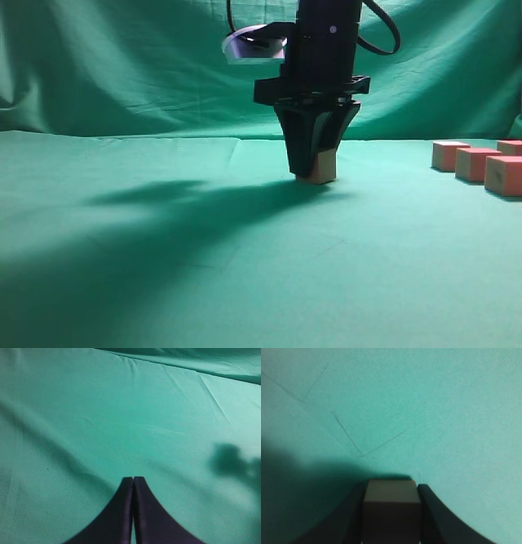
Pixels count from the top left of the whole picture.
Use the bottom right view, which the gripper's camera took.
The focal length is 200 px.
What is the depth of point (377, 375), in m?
0.113
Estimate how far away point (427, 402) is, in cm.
11.8
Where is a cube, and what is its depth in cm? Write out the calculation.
Pixel: (390, 511)
Edges: (362, 511), (421, 511)
Size in the image = 421 - 362 = 59 px
True size: about 2.8 cm
Distance from the camera = focal length * true size / size in the image = 200 * 2.8 / 59 = 9.5 cm
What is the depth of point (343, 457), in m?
0.121
